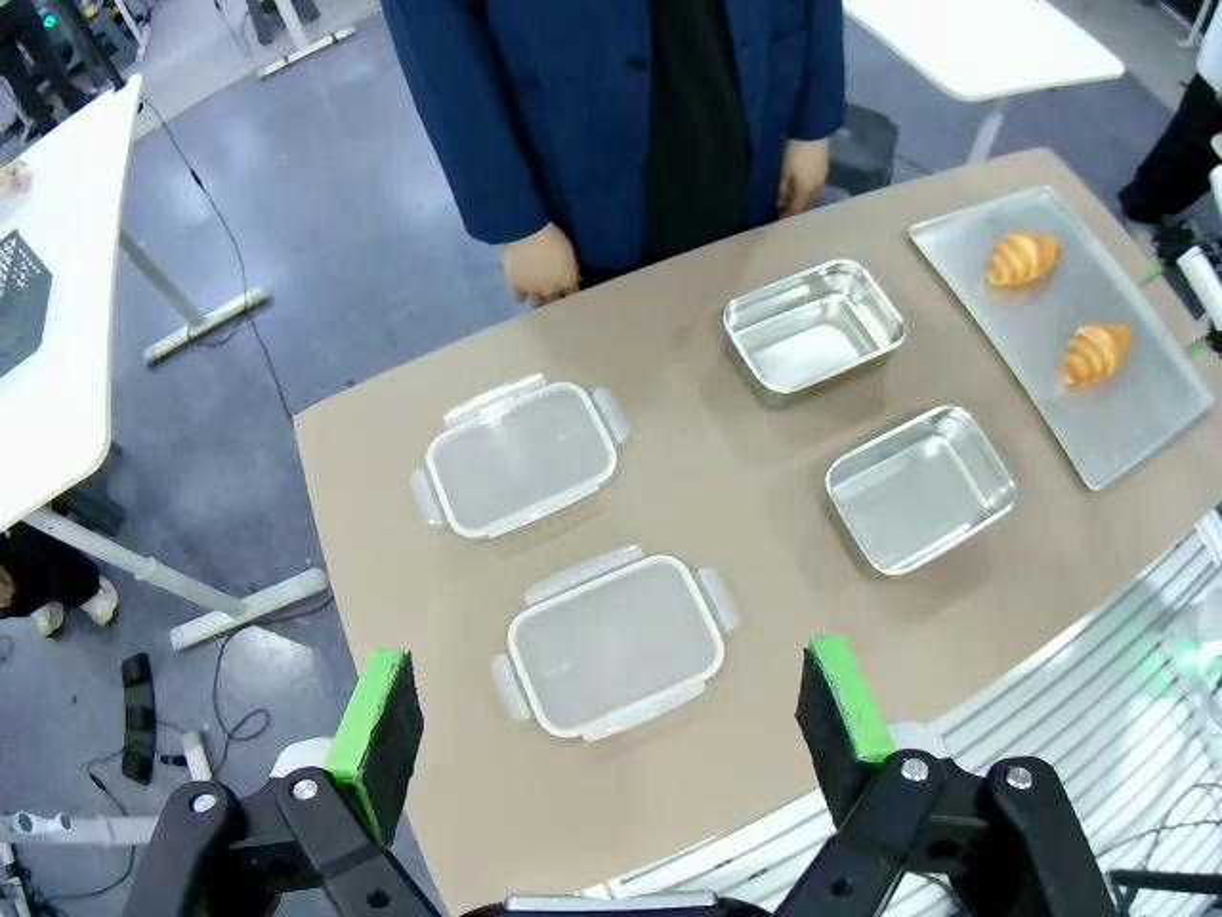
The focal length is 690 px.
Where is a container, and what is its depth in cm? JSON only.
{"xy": [617, 640], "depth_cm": 64.5}
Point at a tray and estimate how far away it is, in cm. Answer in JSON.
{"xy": [1110, 428], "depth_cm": 69.0}
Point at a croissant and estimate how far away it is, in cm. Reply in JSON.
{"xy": [1024, 256], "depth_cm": 74.3}
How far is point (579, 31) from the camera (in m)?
0.53
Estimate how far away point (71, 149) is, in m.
1.13
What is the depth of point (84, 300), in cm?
90.5
